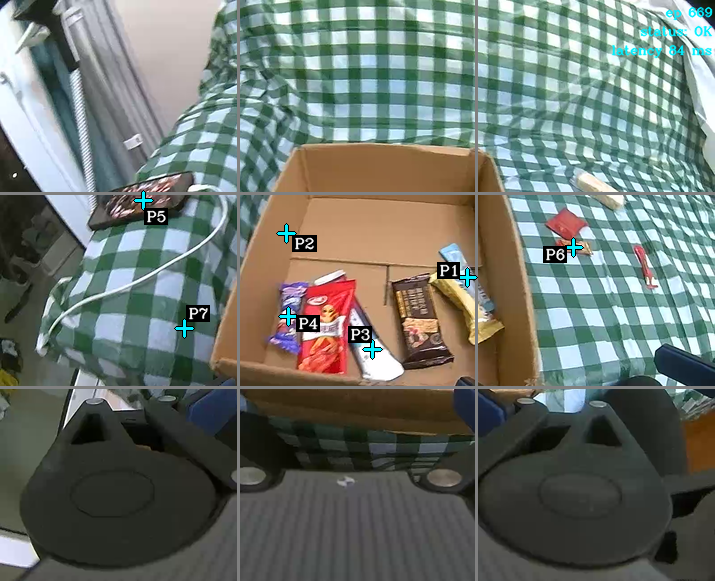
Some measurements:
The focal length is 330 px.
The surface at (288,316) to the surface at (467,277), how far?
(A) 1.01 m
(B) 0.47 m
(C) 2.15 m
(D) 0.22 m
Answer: (D)
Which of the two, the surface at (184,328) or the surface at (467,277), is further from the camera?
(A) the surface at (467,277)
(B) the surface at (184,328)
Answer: (A)
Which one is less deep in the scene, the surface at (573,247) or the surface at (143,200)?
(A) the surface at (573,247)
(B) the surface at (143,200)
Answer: (B)
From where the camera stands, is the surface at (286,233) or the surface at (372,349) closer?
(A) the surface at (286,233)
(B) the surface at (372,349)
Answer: (B)
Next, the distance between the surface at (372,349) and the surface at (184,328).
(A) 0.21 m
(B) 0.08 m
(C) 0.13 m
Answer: (A)
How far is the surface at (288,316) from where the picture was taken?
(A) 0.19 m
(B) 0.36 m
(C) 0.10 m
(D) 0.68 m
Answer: (B)
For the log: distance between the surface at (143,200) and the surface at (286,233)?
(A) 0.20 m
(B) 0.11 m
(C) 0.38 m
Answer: (A)
